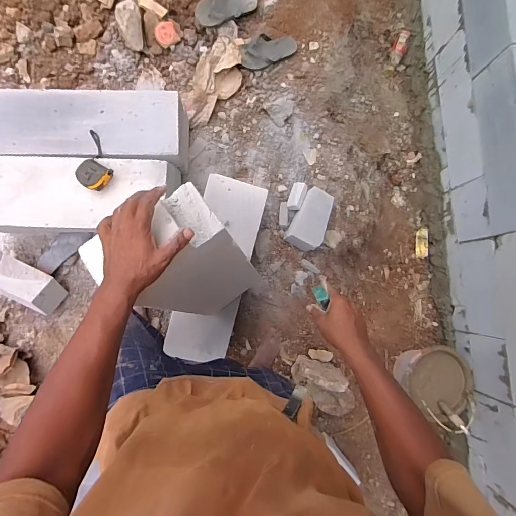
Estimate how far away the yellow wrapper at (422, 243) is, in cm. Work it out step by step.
Edge pixels: (421, 227), (421, 259)
Physical size ≈ 14.8 cm
Size in pixels = 259 - 227 = 32 px
Focal length ≈ 340 px
Distance from the camera = focal length * physical size / size in pixels = 340 * 14.8 / 32 = 157.2 cm
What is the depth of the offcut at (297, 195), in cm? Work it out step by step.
Edge pixels: (301, 182), (291, 210)
Physical size ≈ 11.1 cm
Size in pixels = sqrt((301 - 291)^2 + (210 - 182)^2) = 30 px
Distance from the camera = focal length * physical size / size in pixels = 340 * 11.1 / 30 = 125.8 cm
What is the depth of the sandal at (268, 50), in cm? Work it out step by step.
Edge pixels: (240, 63), (294, 39)
Physical size ≈ 23.1 cm
Size in pixels = sqrt((294 - 240)^2 + (63 - 39)^2) = 59 px
Distance from the camera = focal length * physical size / size in pixels = 340 * 23.1 / 59 = 133.1 cm
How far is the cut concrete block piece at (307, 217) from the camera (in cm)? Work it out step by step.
Edge pixels: (327, 193), (298, 248)
Physical size ≈ 22.4 cm
Size in pixels = sqrt((327 - 298)^2 + (248 - 193)^2) = 62 px
Distance from the camera = focal length * physical size / size in pixels = 340 * 22.4 / 62 = 122.8 cm
